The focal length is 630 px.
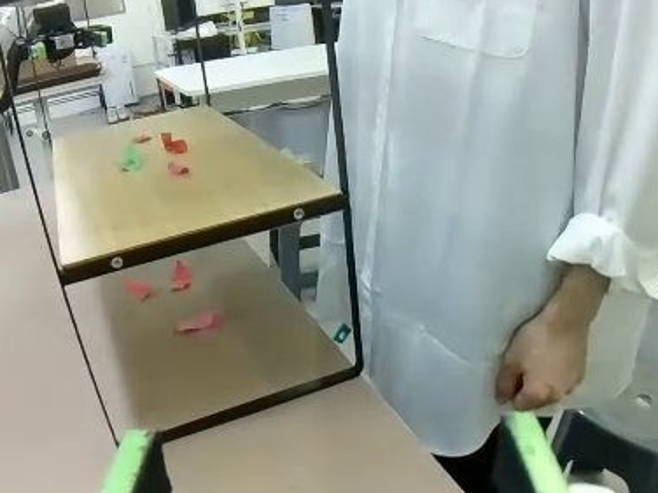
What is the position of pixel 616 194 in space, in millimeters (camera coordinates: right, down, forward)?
(211, -38, 429)

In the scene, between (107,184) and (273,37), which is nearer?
(107,184)

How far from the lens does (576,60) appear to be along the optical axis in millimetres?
443

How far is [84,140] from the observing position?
685 mm

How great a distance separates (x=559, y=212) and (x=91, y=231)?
35.7cm

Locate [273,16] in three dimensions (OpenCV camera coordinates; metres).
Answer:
(-0.507, -2.170, 5.651)

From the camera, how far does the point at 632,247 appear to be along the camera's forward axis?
43.3 centimetres

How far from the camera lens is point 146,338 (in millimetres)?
596

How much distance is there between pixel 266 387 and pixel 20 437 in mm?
216

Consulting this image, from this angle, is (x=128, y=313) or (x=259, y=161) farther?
(x=128, y=313)

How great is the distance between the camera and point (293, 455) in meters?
0.438

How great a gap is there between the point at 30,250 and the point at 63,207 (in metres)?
0.396

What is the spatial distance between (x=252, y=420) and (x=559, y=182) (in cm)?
30.5

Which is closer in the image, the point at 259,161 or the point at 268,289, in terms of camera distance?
the point at 259,161

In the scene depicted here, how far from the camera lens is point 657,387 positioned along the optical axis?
3.403 feet

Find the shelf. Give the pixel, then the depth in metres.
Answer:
[200,196], 0.469 metres

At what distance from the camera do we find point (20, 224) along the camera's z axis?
35.91 inches

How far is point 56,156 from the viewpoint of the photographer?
63.4 centimetres
